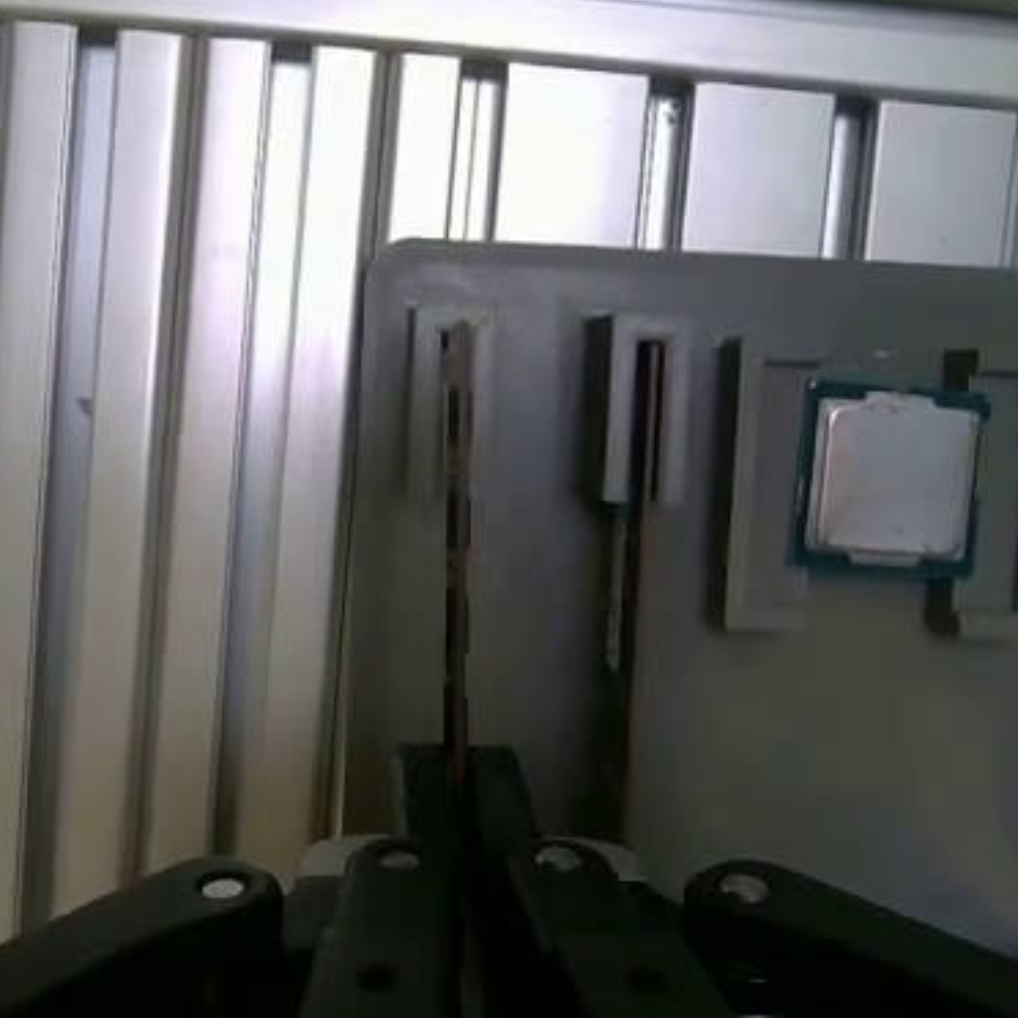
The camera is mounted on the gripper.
Side to side, the width of the small square silver processor chip is about three centimetres.
